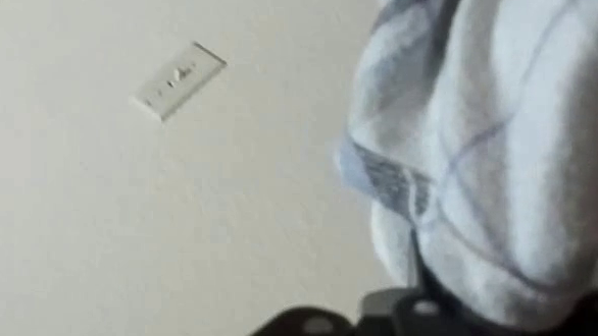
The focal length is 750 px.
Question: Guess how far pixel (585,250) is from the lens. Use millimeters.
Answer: About 123 mm from the camera.

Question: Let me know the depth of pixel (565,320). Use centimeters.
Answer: Roughly 12.9 cm from the viewpoint.

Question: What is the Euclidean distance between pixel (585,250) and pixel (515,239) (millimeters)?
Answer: roughly 12 mm

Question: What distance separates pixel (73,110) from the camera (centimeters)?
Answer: Close to 89.0 cm.

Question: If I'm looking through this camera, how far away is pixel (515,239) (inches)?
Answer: 5.0 in, roughly.

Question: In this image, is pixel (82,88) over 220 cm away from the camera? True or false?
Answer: false

